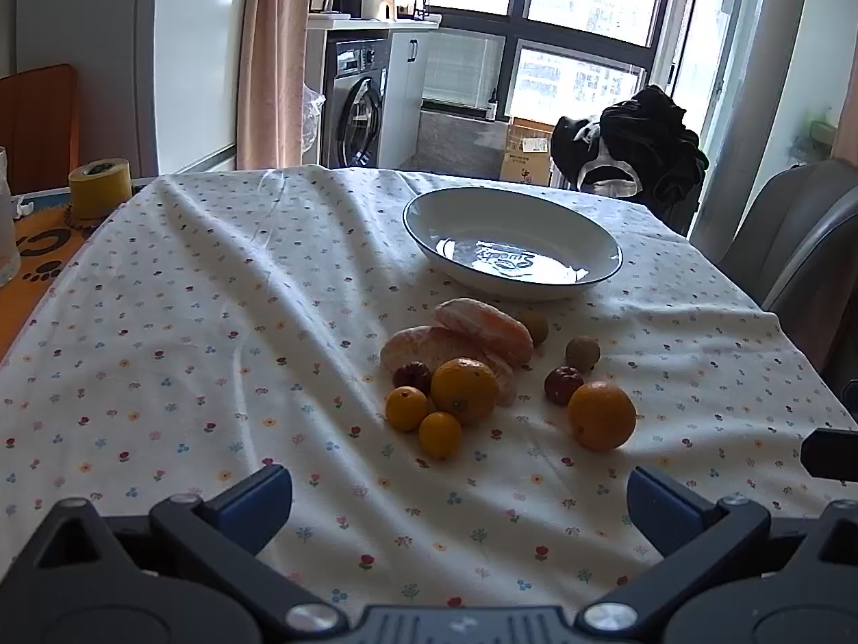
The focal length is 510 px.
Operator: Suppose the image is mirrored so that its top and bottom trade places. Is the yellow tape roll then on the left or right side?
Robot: left
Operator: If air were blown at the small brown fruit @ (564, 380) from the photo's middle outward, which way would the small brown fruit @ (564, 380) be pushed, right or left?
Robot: right
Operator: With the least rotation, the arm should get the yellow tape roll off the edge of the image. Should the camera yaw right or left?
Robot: right
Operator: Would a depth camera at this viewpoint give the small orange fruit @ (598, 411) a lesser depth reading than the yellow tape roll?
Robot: yes
